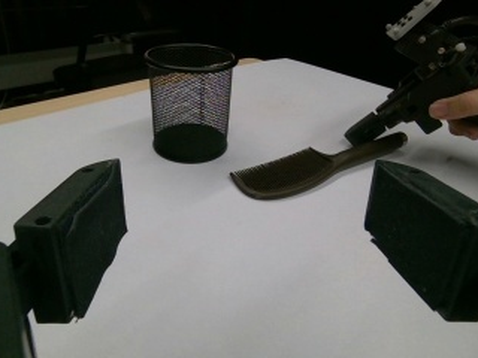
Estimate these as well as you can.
If the photo were flipped upside down, which of the cup located at <187, 58> or the comb located at <287, 175> would end up nearer the bottom edge? the cup
Which is nearer the right edge of the frame, the cup located at <187, 58> or the comb located at <287, 175>? the comb
Which direction should the cup located at <187, 58> be nudged, left or right, to bring it sideways toward the comb located at <287, 175> in the picture? right
